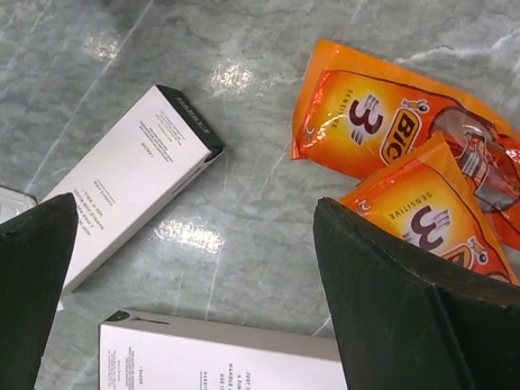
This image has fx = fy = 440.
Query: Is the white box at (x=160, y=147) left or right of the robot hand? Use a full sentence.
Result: In the photo, the white box at (x=160, y=147) is found to the left of the gripper.
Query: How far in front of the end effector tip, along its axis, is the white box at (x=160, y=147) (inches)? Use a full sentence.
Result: The forward offset of the white box at (x=160, y=147) from the gripper's fingertips along the approach axis is 3.8 inches.
